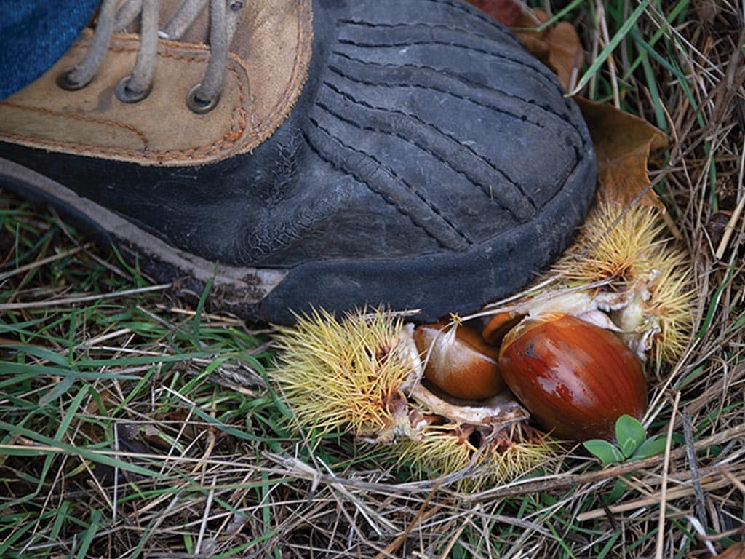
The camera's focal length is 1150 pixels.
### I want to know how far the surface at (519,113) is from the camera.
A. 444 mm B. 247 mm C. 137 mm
B

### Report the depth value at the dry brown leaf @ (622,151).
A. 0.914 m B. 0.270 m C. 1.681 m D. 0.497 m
B

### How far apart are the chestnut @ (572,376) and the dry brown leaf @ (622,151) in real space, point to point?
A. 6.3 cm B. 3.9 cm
A

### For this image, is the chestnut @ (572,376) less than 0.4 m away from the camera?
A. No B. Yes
B

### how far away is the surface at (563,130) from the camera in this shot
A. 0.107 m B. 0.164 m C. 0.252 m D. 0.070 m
C

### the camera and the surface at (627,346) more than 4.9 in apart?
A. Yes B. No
A

